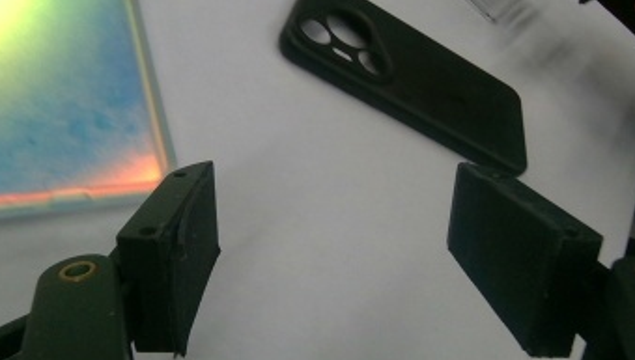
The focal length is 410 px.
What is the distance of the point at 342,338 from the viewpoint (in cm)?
15.5

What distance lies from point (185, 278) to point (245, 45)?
15.3 cm

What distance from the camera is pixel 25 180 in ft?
0.426

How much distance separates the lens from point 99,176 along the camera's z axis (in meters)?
0.141

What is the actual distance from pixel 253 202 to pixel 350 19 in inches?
5.37

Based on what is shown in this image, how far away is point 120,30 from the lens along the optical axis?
174 millimetres

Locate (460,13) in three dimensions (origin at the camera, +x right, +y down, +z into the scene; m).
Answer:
(0.111, -0.129, 0.323)

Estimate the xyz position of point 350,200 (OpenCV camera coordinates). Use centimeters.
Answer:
(1.5, 1.0, 18.7)

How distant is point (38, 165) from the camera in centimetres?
13.4

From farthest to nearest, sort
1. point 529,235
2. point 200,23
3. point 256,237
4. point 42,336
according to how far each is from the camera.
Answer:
point 200,23, point 256,237, point 529,235, point 42,336

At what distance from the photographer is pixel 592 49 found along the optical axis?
1.334 feet

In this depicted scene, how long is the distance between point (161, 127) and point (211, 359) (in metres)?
0.091

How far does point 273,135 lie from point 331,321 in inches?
3.34

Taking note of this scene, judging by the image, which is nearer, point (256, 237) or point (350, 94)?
point (256, 237)

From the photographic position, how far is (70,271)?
0.069 m

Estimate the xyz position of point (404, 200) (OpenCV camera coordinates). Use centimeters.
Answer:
(4.2, 1.0, 20.3)

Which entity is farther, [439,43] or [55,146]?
[439,43]

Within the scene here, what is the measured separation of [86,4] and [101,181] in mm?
89

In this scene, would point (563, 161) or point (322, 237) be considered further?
point (563, 161)

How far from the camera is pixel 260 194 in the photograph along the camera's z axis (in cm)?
16.8

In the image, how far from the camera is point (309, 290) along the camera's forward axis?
158 mm

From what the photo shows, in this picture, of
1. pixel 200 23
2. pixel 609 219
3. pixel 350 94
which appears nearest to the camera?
pixel 200 23

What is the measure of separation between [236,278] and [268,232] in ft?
0.077
